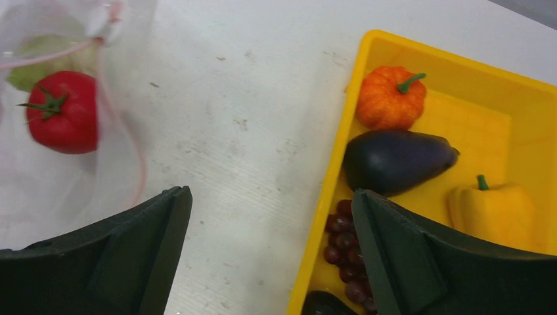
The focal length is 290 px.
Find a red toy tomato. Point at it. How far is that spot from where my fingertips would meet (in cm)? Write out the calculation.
Where the fingertips would meet: pixel (270, 192), depth ~ 14.9 cm
Red toy tomato: pixel (60, 111), depth ~ 25.5 cm
Forward = object depth - fingertip depth = 25.5 - 14.9 = 10.6 cm
Right of the fingertips ~ -19.2 cm
Down from the fingertips ~ -6.0 cm
Total distance = sqrt(forward**2 + right**2 + down**2) = sqrt(10.6**2 + (-19.2)**2 + (-6.0)**2) = 22.7 cm
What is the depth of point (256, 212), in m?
0.33
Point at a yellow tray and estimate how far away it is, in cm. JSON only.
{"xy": [490, 106], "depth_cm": 37.8}
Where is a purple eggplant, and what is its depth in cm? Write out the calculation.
Location: (395, 159)
Edges: (401, 130), (401, 193)
Size in the image = 193 - 130 = 63 px
Physical size ~ 6.6 cm
Depth = focal length * physical size / size in the image = 290 * 6.6 / 63 = 30.4 cm
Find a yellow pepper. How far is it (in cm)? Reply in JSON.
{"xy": [492, 213], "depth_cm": 28.4}
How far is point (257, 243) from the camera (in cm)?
32.6
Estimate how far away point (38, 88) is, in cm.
26.1
